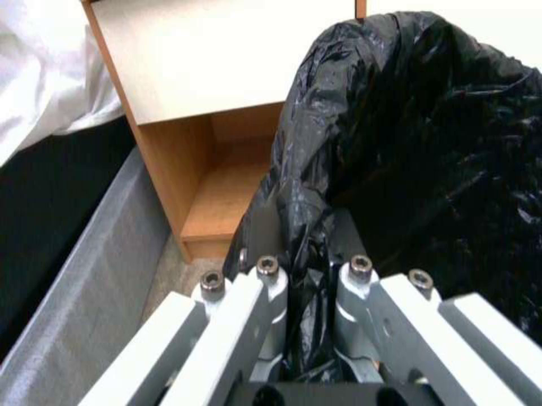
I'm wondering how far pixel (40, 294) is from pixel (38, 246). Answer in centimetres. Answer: 5.3
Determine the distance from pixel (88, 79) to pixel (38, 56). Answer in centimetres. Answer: 17.3
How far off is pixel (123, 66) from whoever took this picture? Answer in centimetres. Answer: 42.2
